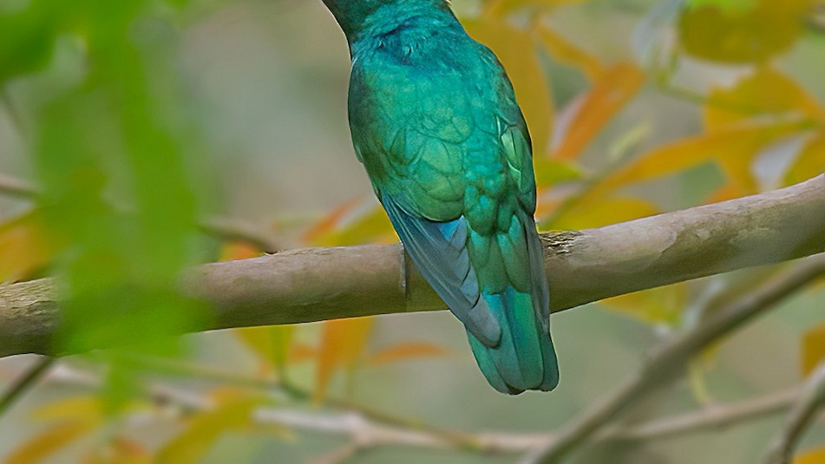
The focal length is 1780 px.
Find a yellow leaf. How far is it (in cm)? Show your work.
Position in the image: (691, 153)
Endpoints: (584, 192), (798, 122)
Apparent size = sqrt((798 - 584)^2 + (192 - 122)^2) = 225 px
Actual size ≈ 8.0 cm
Distance from the camera = focal length * actual size / apparent size = 1780 * 8.0 / 225 = 63.3 cm
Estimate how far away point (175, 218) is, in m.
0.290
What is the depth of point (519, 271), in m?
0.521
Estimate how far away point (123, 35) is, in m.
0.289
